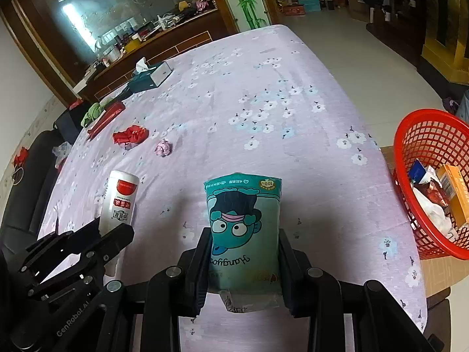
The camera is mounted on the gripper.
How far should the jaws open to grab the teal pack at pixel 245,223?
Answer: I'd estimate 3.4 centimetres.
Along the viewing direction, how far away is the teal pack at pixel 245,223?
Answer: The depth is 10.4 centimetres.
